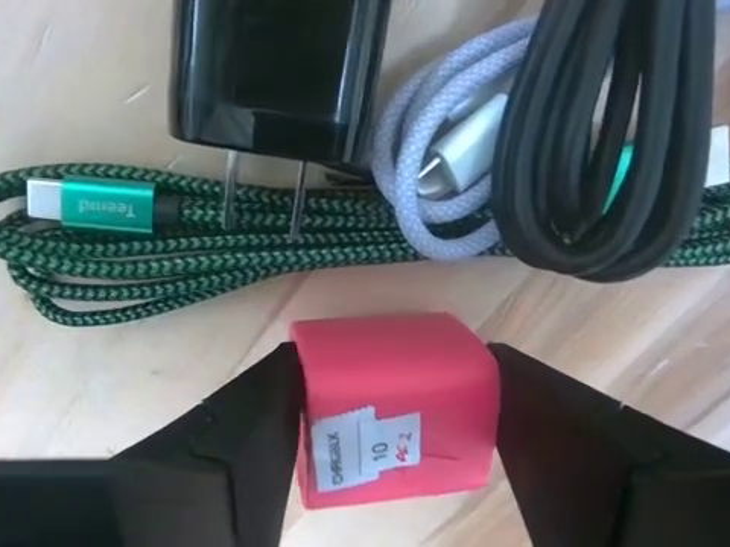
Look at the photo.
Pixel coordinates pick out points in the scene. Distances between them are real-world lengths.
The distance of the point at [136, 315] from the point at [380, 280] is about 2.2 in.
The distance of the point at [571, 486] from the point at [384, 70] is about 3.3 in.
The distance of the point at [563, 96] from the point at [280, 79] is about 1.7 in.
